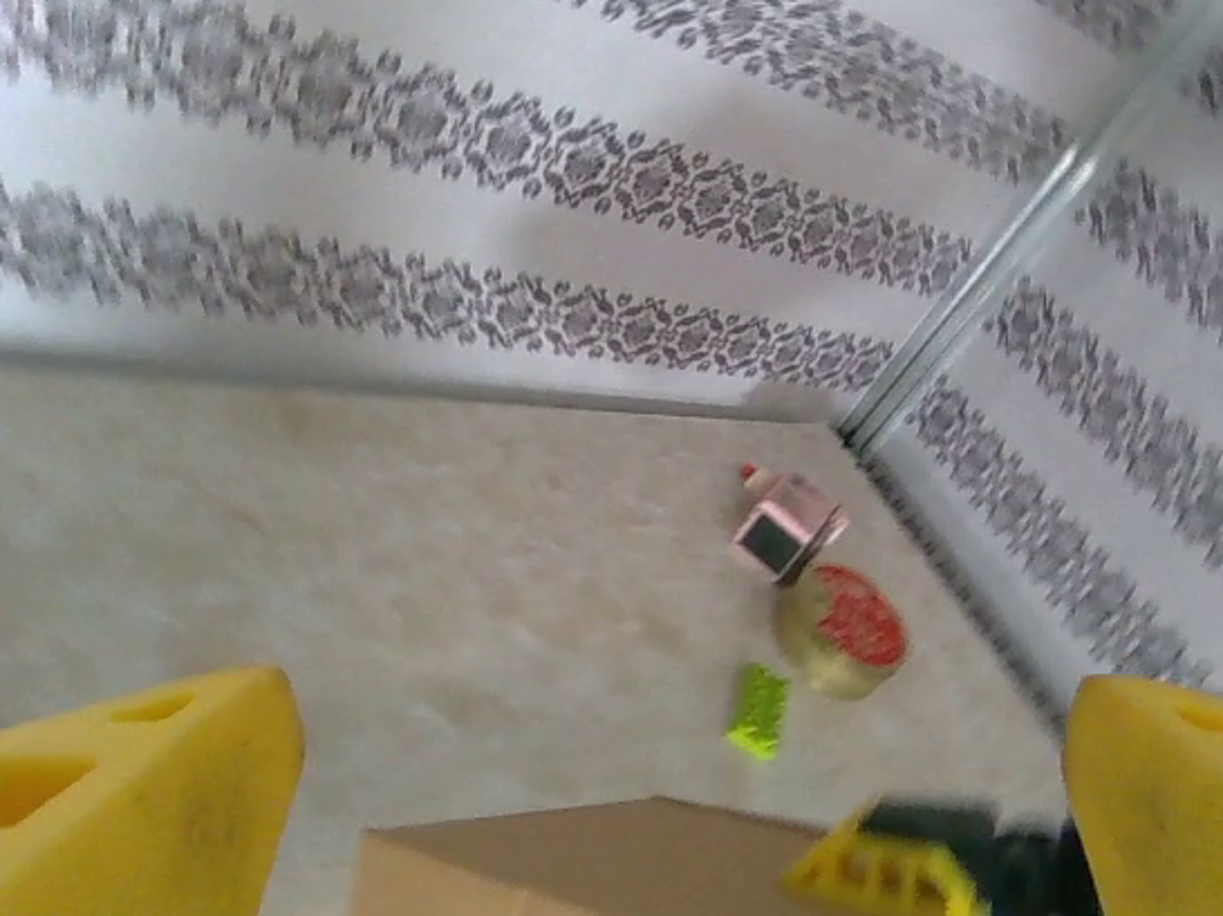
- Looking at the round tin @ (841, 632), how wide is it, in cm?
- Looks like 8.9 cm.
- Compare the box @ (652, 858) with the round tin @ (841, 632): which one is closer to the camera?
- the box
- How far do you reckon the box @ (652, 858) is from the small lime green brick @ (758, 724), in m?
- It's about 0.300 m.
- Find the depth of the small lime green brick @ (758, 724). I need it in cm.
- The camera is 56.8 cm from the small lime green brick @ (758, 724).
